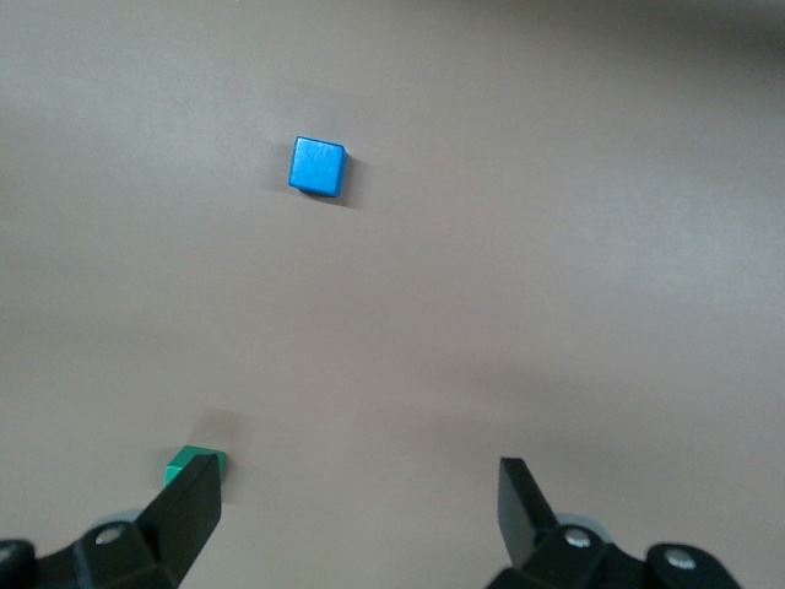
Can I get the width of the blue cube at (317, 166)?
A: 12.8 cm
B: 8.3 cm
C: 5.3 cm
C
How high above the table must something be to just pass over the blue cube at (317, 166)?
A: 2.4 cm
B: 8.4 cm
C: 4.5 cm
C
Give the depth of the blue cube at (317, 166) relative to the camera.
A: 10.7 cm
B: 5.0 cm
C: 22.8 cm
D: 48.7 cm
D
